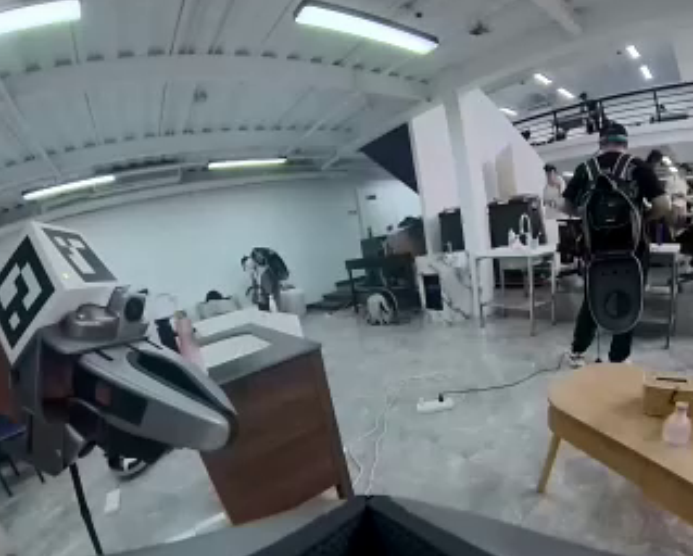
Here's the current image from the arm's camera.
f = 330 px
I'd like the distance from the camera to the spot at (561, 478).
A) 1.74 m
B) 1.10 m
B)
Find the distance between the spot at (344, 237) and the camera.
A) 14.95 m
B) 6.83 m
B)
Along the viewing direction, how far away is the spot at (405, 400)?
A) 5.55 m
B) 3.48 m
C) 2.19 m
C)
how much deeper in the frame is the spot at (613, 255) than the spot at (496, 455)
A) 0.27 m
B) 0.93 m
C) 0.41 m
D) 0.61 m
A)
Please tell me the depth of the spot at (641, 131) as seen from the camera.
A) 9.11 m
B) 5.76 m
B)
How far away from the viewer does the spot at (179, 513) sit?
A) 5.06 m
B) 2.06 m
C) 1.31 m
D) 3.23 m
C)
